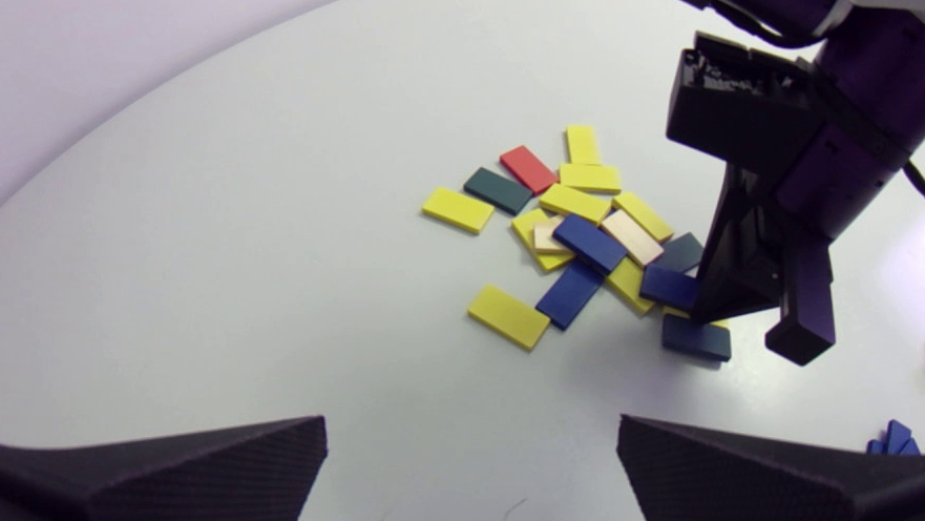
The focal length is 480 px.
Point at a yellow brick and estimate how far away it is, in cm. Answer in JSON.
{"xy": [501, 311], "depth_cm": 26.3}
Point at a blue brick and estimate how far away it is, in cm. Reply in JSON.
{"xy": [580, 279], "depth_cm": 27.0}
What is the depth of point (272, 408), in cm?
24.8
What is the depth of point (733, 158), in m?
0.16
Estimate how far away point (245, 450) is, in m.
0.07
